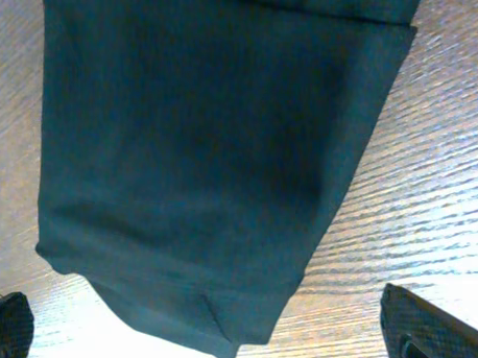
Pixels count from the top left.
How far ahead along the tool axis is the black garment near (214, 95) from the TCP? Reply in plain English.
0.083m forward.
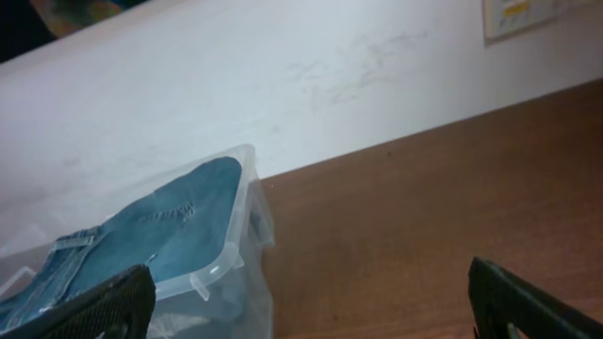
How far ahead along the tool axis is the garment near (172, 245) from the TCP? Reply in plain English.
0.179m forward.
